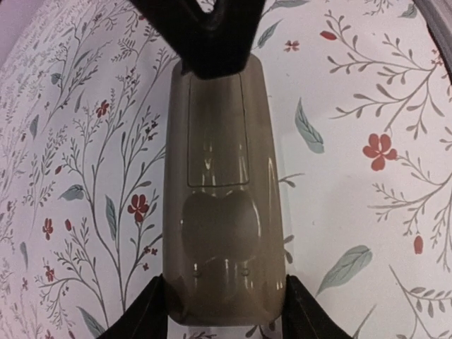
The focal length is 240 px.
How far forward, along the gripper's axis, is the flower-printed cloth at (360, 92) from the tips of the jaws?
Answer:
55 mm.
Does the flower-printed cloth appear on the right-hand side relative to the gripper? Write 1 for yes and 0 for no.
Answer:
1
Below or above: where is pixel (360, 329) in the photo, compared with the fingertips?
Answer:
Below.
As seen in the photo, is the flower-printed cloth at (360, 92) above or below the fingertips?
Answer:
Above.
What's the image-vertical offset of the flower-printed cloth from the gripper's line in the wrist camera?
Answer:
Up: 75 mm.
